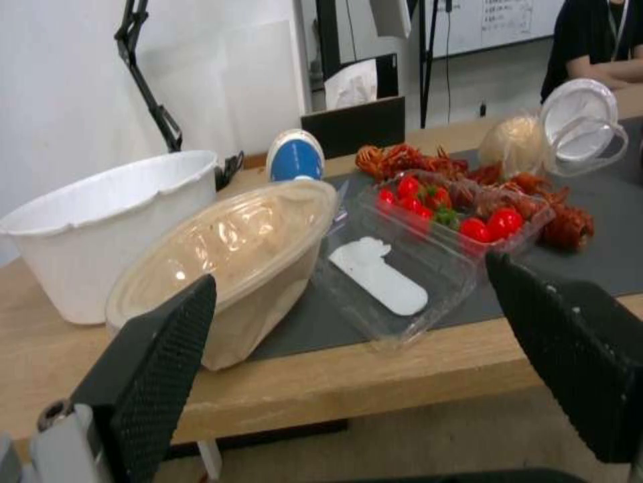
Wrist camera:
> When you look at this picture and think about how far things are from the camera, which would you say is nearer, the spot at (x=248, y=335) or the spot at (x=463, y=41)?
the spot at (x=248, y=335)
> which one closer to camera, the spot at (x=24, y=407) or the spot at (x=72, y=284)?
the spot at (x=24, y=407)
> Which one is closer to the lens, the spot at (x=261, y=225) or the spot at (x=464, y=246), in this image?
the spot at (x=464, y=246)
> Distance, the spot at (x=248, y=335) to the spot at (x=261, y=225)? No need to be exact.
around 122 mm
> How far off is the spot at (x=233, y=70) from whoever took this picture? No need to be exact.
around 736 mm
